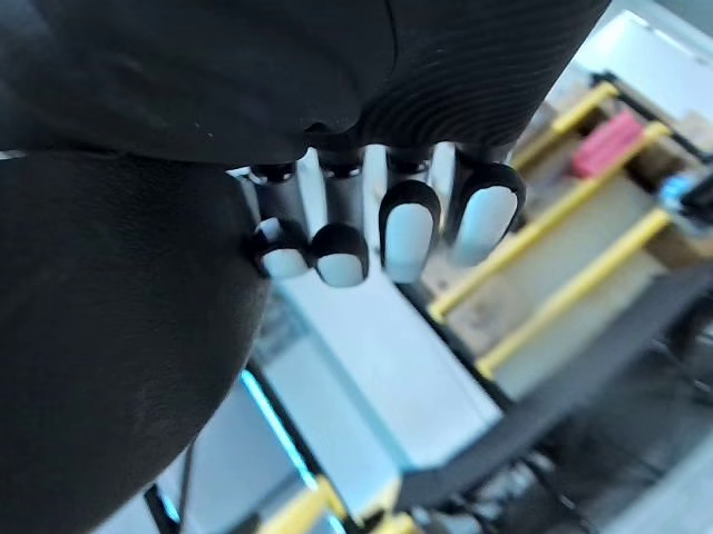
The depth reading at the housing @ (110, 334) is 63mm.
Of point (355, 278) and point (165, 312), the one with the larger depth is point (355, 278).
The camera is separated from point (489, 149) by 80mm.
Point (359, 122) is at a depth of 73mm.
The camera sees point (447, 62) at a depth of 57mm.
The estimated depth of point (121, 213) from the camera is 65mm.
